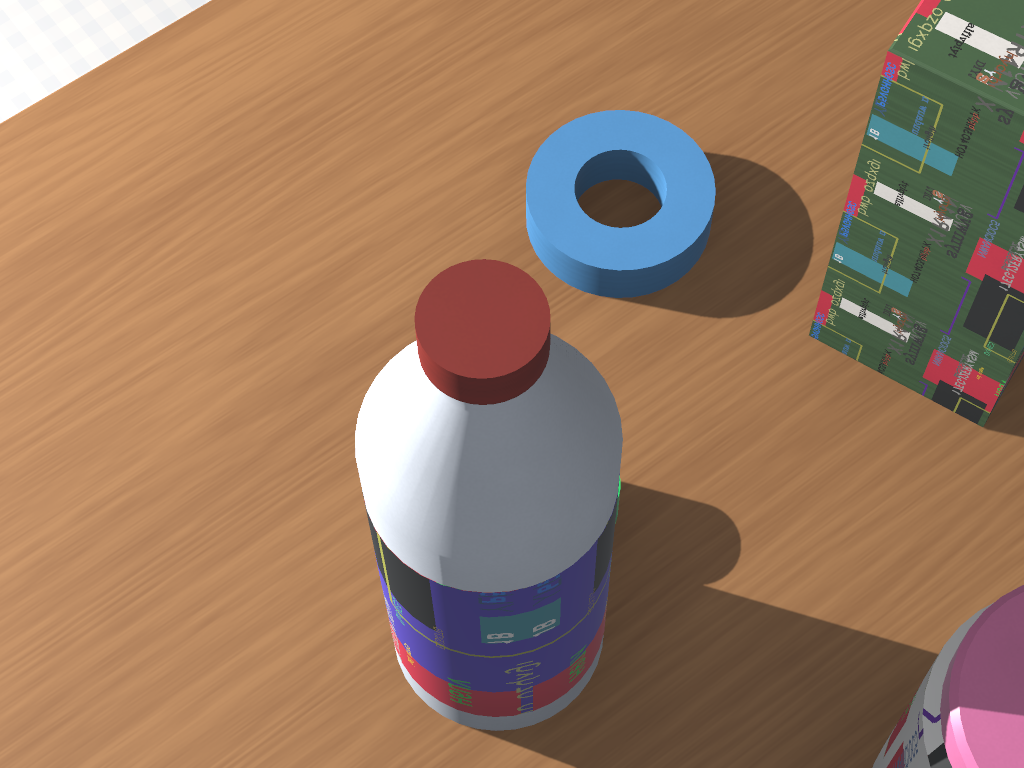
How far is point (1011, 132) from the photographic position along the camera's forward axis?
1.620 feet

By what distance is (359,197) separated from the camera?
0.667m

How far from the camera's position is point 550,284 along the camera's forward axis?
0.650 meters

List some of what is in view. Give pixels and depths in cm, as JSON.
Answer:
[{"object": "bottle", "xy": [491, 500], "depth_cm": 43.9}]

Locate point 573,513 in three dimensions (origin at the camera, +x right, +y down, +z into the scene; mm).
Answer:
(15, 31, 451)

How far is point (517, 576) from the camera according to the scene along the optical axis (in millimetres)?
461

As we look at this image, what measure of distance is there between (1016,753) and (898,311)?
18.2 cm

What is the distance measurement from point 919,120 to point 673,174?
0.146 metres

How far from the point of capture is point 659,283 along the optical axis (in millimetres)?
644

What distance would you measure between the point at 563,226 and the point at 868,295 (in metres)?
0.108

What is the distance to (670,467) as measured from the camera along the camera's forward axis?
61.8cm

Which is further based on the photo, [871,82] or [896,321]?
[871,82]

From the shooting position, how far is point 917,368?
616 millimetres

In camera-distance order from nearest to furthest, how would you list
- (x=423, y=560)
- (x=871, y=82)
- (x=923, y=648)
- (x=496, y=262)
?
(x=496, y=262), (x=423, y=560), (x=923, y=648), (x=871, y=82)

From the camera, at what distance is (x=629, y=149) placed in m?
0.652

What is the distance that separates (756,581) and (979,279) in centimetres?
12.1

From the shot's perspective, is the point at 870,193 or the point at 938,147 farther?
the point at 870,193

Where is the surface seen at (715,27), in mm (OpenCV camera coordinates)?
(76, -134, 699)
